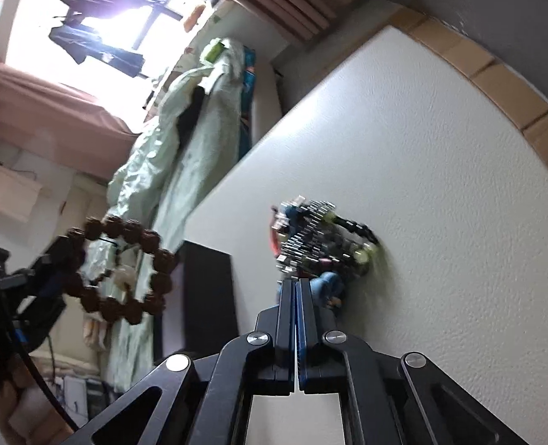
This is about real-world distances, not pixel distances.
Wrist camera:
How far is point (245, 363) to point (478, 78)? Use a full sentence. Point (478, 78) lies at a distance from point (245, 363) of about 0.817 metres.
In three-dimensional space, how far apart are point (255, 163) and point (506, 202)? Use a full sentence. From point (255, 163) to point (506, 202) it is 0.263 metres.
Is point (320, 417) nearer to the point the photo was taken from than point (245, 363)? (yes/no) no
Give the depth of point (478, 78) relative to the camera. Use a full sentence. The distance from the camera to point (478, 78) is 0.453 metres.
